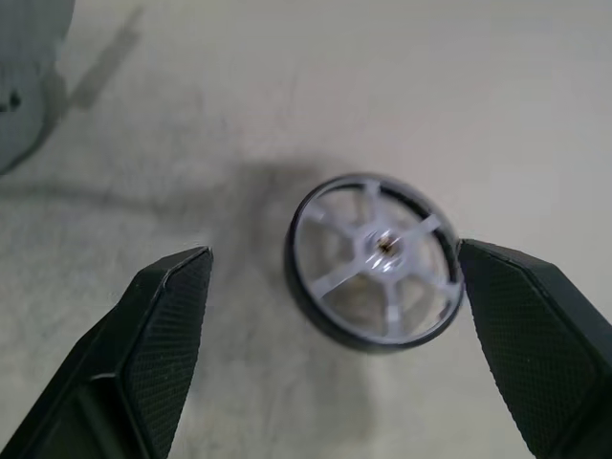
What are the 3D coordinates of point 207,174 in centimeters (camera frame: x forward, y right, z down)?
(19.7, -5.0, -2.9)

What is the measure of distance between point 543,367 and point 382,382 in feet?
0.339

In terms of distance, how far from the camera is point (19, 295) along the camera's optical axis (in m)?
0.154

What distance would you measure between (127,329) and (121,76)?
20.3cm

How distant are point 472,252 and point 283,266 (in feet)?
0.325

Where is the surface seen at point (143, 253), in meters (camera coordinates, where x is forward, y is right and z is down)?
(0.171, -0.072, 0.011)

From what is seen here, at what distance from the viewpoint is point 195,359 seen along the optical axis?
89 millimetres

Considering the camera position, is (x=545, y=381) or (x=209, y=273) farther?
(x=209, y=273)

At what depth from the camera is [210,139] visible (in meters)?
0.208

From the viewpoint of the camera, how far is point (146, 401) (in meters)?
0.062

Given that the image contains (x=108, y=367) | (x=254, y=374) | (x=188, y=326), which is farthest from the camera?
(x=254, y=374)

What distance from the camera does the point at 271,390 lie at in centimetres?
15.3

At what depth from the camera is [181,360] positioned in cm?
7.7

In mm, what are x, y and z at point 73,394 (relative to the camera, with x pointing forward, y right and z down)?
(54, -33, 24)

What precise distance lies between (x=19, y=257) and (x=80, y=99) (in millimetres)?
94

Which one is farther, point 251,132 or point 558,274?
point 251,132

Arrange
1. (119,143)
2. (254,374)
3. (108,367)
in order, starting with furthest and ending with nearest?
(119,143)
(254,374)
(108,367)

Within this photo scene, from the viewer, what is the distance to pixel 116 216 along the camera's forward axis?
177mm

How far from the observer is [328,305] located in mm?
170

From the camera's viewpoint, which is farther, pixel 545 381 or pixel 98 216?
pixel 98 216

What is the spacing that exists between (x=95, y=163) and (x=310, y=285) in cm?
12.4

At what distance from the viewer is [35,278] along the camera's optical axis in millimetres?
158
